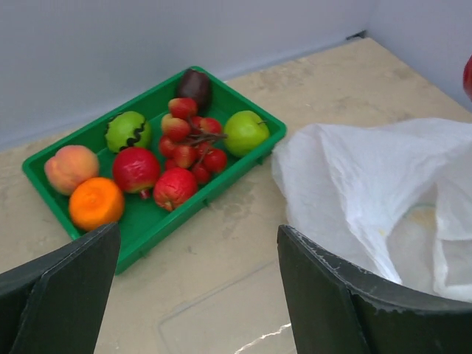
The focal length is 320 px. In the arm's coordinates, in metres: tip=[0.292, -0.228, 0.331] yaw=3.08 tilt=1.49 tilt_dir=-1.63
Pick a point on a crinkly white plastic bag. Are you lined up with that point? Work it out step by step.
Crinkly white plastic bag: pixel (401, 191)
Spot straight below the gripper: (213, 349)
Error right in the picture ≈ 0.195 m
Error up in the picture ≈ 0.113 m
Picture right, in the arm's axes = (cos(yaw), sin(yaw)) = (cos(3.08), sin(3.08)) = (-0.998, 0.062)
Picture up, in the arm's axes = (-sin(yaw), cos(yaw)) = (-0.062, -0.998)
Move = error right · picture right + error up · picture up = 0.195 · (-0.998, 0.062) + 0.113 · (-0.062, -0.998) = (-0.202, -0.101) m
New position = tip + move = (0.292, -0.228) + (-0.202, -0.101) = (0.090, -0.329) m
Distance to move = √((-0.202)² + (-0.101)²) = 0.226 m
Lined up (within 0.02 m)? 0.226 ≥ 0.02, so no
